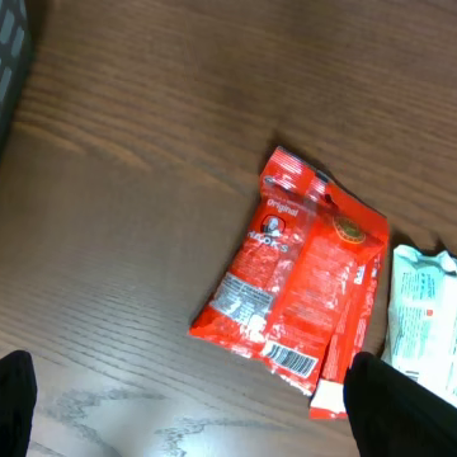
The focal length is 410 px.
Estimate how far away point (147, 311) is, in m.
0.349
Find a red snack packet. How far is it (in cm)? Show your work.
Location: (230, 323)
Edges: (223, 345), (305, 165)
Span in the image = sqrt((305 - 223)**2 + (345 - 165)**2) = 198 px
True span ~ 15.8 cm
Depth = focal length * true span / span in the image = 410 * 15.8 / 198 = 32.7 cm
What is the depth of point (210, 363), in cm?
34.8
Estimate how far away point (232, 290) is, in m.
0.321
